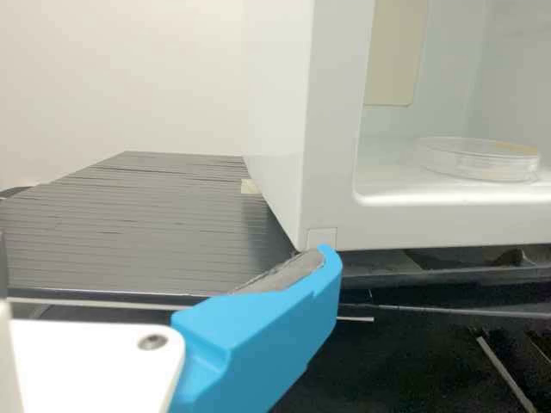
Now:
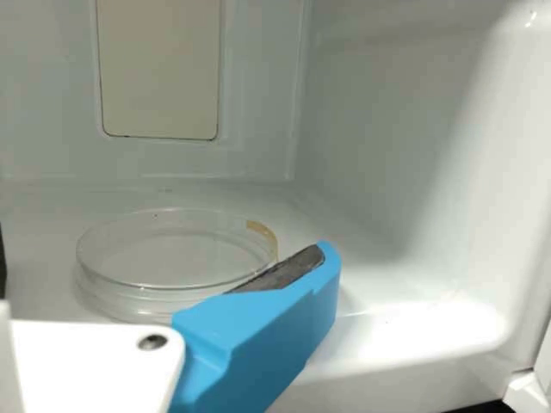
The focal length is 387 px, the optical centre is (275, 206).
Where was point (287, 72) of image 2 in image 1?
[465, 83]
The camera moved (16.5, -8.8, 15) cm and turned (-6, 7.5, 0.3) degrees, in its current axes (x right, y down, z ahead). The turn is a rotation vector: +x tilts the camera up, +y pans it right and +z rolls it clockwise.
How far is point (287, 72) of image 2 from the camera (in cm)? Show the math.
In image 1: (465, 83)
Lens distortion: small
Corrected for the turn = (465, 83) rotated by (6, -7.5, -0.3) degrees = (411, 44)
Disparity in x = 411 - 287 = 124 px
Pixels from centre = 411 - 275 = 136 px
Depth = (focal length * move right - pixels from centre * move ahead) / disparity = (387 * 16.5 - 136 * 15) / 124 = (6385.5 - 2040) / 124 = 4345.5 / 124 = 35.0 cm
